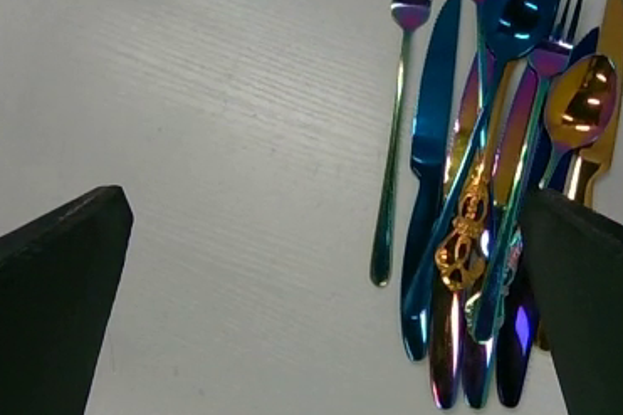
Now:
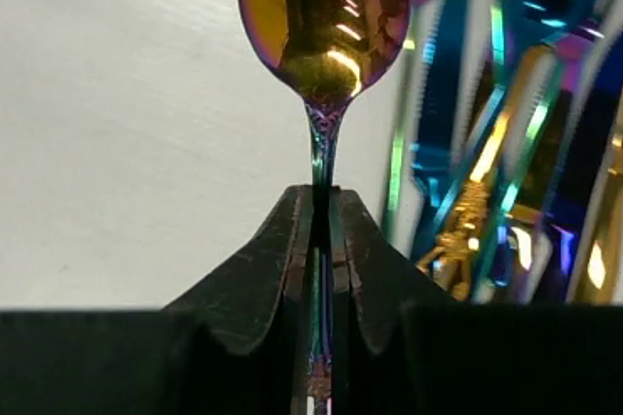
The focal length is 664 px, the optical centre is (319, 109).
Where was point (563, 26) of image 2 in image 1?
[531, 38]
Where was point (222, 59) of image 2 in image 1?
[251, 77]
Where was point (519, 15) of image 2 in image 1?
[494, 31]
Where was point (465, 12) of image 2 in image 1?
[455, 36]
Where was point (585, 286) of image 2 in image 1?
hidden
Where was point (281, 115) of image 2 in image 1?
[299, 120]
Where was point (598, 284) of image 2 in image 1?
hidden
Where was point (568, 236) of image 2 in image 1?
hidden
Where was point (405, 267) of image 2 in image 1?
on the gripper
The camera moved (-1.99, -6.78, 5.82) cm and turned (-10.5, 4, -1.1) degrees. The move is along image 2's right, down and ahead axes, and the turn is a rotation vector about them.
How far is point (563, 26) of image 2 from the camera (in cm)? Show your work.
In image 1: (531, 38)
Lens distortion: small
Corrected for the turn = (531, 38) rotated by (10.5, -4, 1.1) degrees = (490, -82)
Parallax in y = -82 - 26 = -108 px
Pixels from centre = -82 - 109 = -191 px
Depth = (focal length · move down - pixels from centre · move ahead) / parallax = (664 · (-6.78) - (-191) · 5.82) / (-108) = (-4501.92 - (-1111.62)) / (-108) = -3390.3 / (-108) = 31.4 cm
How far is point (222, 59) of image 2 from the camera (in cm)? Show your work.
In image 1: (251, 77)
Lens distortion: small
Corrected for the turn = (251, 77) rotated by (10.5, -4, 1.1) degrees = (203, -50)
Parallax in y = -50 - 59 = -109 px
Pixels from centre = -50 - 109 = -159 px
Depth = (focal length · move down - pixels from centre · move ahead) / parallax = (664 · (-6.78) - (-159) · 5.82) / (-109) = (-4501.92 - (-925.38)) / (-109) = -3576.54 / (-109) = 32.8 cm
